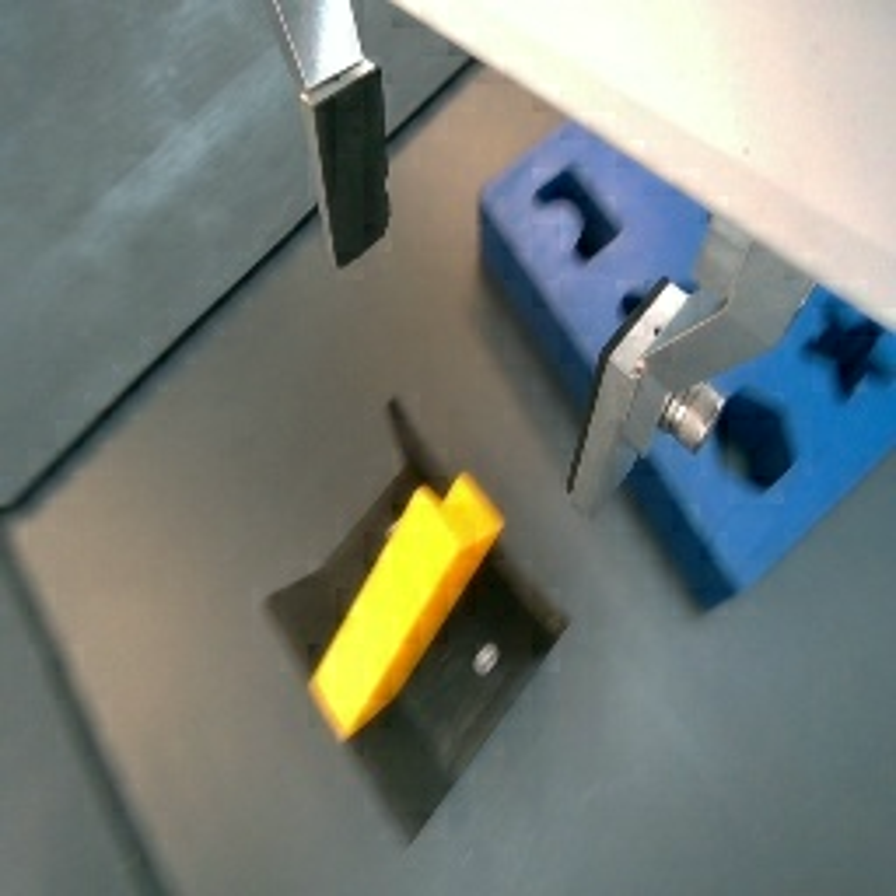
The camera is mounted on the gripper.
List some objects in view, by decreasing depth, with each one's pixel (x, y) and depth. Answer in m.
1. blue shape sorter box: [575, 232], 0.330 m
2. yellow plastic block: [435, 547], 0.232 m

